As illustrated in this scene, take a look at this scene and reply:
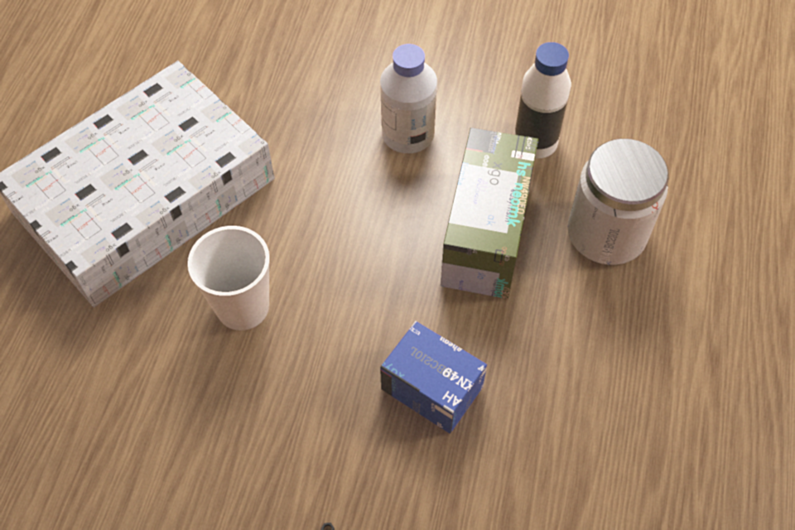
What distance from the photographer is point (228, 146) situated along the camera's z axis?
2.990 ft

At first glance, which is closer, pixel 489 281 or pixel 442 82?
pixel 489 281

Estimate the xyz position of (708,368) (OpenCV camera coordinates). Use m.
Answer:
(0.278, 0.092, 0.854)

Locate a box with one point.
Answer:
(432, 376)

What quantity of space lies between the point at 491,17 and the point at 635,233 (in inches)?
13.70

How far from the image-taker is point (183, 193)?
0.884m

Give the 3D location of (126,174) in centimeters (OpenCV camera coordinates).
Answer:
(-25.4, -8.5, 89.5)

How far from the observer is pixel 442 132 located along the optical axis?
993mm

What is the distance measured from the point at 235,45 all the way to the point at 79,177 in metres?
0.257

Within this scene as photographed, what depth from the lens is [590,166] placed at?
840 millimetres

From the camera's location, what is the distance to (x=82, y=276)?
84.4 cm

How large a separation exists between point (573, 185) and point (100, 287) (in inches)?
18.38

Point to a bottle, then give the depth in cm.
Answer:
(544, 98), 89.7 cm

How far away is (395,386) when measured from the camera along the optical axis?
0.816 meters

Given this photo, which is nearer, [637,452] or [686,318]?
[637,452]

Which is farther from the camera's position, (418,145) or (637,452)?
(418,145)

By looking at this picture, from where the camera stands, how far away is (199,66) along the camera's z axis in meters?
1.040

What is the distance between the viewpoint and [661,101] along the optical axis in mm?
1012

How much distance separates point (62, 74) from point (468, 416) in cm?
58.0
